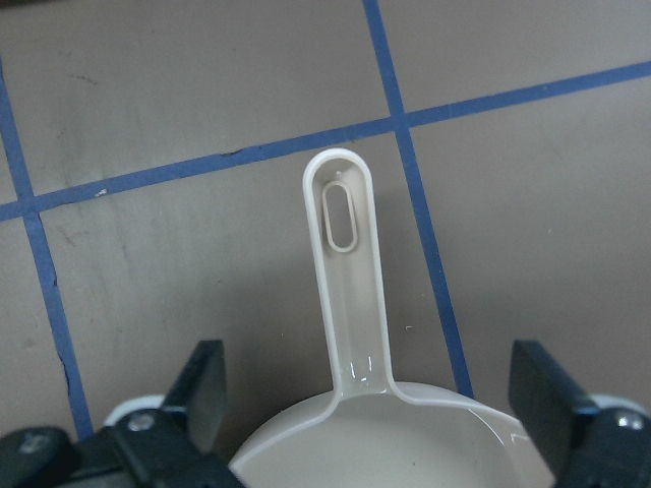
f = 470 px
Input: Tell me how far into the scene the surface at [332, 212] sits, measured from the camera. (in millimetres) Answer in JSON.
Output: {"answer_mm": 295}
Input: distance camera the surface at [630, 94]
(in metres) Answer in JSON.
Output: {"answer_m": 0.313}
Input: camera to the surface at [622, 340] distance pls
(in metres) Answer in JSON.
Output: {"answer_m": 0.301}
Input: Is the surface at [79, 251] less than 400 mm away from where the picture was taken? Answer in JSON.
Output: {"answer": true}
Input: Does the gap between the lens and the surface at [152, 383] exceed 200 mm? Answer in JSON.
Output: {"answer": true}
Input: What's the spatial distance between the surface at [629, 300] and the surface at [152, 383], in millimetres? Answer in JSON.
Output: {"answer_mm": 305}
